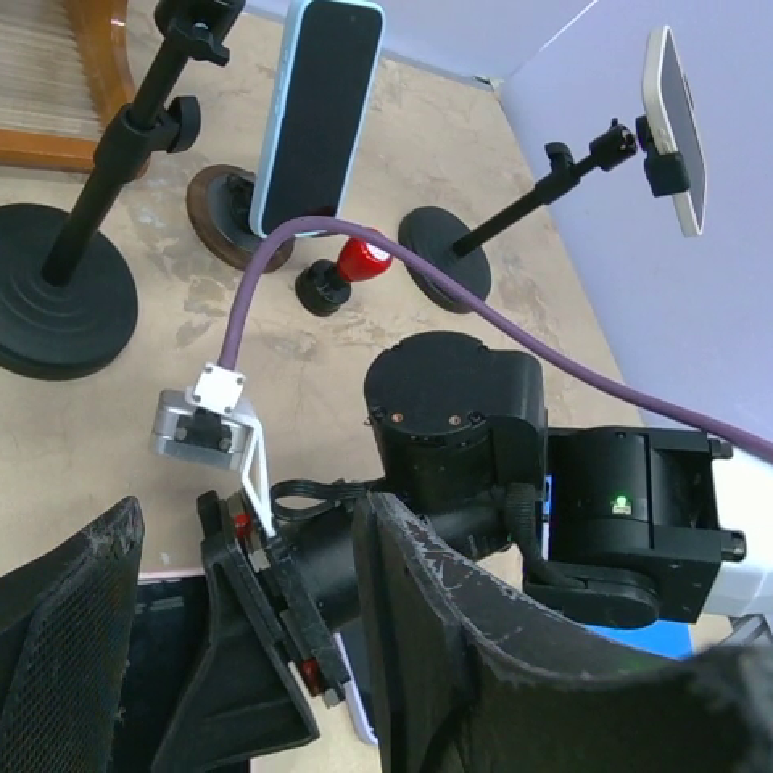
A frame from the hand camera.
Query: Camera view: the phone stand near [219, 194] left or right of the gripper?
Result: The phone stand near [219, 194]? left.
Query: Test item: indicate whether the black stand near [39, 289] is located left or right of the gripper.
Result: The black stand near [39, 289]? left.
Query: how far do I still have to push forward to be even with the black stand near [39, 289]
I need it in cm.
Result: That'd be 22.4 cm.
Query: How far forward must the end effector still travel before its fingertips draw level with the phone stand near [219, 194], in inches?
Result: Approximately 14.8 in.
